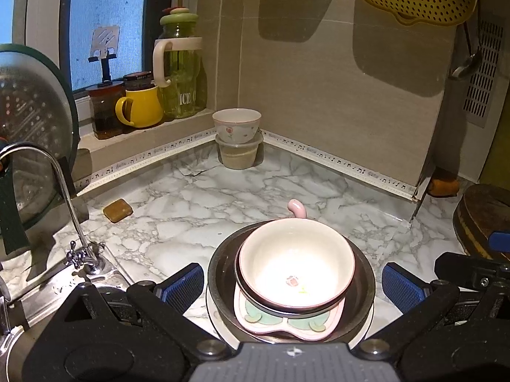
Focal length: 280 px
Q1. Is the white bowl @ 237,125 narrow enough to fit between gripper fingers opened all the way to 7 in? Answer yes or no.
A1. Yes.

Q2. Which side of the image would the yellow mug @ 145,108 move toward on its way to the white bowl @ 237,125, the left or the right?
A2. Right.

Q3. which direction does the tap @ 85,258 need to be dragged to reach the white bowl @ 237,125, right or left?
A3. Right.

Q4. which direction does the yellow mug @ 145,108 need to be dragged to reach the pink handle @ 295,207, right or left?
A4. Right.

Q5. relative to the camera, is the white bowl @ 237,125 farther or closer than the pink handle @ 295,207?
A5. Farther.

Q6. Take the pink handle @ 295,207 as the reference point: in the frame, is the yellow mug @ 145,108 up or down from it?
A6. Up.

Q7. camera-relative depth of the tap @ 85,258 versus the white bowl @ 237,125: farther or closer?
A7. Closer.

